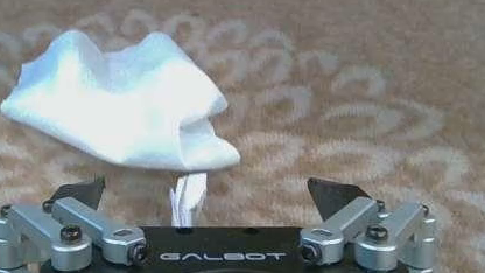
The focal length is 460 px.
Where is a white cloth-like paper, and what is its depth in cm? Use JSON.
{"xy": [136, 105], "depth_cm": 30.5}
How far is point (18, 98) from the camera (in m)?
0.325
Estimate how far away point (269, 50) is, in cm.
40.8
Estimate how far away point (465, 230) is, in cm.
25.9
